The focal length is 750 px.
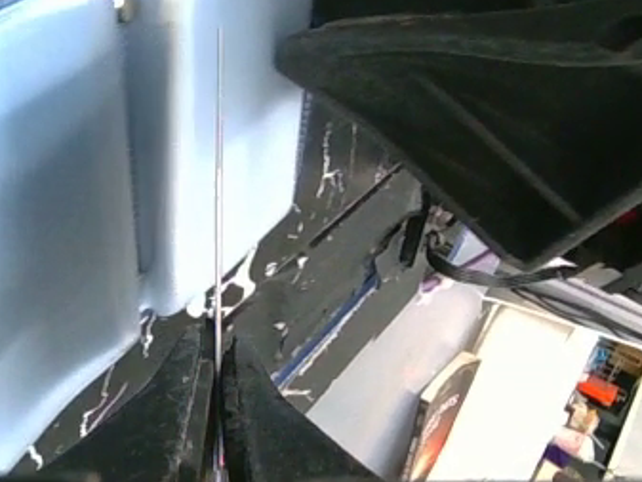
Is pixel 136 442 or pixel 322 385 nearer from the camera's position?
pixel 136 442

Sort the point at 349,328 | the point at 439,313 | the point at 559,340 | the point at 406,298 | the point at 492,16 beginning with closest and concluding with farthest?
the point at 492,16 < the point at 349,328 < the point at 406,298 < the point at 439,313 < the point at 559,340

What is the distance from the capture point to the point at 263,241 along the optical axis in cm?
25.4

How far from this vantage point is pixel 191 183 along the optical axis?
168 mm

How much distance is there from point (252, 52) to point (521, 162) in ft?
0.213

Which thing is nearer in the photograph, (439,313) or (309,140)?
(309,140)

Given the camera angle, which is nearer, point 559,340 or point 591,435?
point 559,340

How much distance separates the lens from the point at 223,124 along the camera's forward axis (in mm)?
168

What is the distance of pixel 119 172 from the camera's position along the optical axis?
0.153 m

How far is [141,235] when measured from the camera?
173 millimetres

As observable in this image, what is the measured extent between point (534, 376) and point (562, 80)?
0.757 metres

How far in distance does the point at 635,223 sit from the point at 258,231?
92 millimetres

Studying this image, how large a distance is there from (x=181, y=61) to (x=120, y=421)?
0.259 feet

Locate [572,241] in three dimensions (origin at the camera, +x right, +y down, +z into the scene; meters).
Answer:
(0.055, 0.000, 0.172)

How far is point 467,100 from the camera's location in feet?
0.555

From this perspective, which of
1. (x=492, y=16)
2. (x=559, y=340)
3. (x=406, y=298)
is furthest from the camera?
(x=559, y=340)

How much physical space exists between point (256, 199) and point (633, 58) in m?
0.096

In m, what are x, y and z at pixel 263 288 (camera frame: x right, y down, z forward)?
(-0.021, 0.017, 0.274)

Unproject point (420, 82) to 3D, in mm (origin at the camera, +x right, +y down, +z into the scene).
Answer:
(22, -35, 172)

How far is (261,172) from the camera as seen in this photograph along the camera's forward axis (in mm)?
194

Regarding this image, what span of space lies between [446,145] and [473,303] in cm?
61.2

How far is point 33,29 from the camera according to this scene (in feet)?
0.386

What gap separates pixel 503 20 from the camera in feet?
0.503
